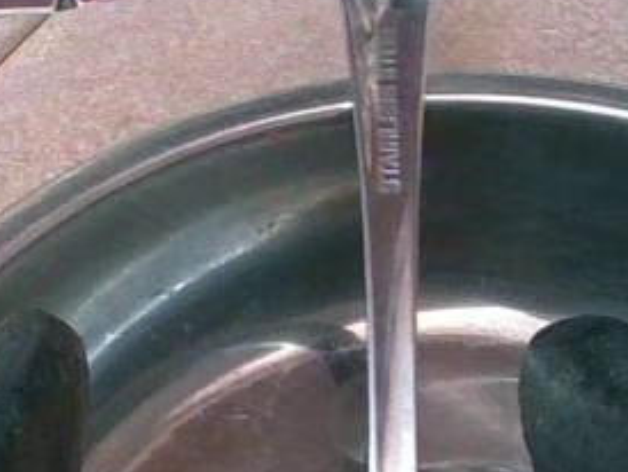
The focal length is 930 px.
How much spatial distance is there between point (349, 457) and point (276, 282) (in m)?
0.026

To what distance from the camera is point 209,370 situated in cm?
13.0

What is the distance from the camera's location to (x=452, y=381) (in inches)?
5.19

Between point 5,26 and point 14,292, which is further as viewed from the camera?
point 5,26

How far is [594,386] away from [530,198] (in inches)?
1.37

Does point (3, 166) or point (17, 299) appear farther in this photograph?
point (3, 166)

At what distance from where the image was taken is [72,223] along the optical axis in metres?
0.113

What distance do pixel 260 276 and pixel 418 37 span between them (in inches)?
1.51

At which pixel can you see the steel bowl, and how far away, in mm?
(471, 340), 135 mm

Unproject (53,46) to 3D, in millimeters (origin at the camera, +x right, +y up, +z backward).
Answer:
(-50, 36, -175)

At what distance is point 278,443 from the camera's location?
126 mm

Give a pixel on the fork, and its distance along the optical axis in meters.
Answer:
(386, 223), 0.113 meters

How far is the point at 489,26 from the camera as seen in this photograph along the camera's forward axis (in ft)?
0.581

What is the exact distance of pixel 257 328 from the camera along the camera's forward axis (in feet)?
0.434

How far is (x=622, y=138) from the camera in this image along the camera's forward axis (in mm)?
123

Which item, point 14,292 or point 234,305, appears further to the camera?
point 234,305

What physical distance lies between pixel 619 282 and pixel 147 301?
66 millimetres

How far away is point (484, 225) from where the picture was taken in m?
0.126

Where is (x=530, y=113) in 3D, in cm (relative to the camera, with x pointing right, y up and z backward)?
(2.7, 1.5, -12.1)
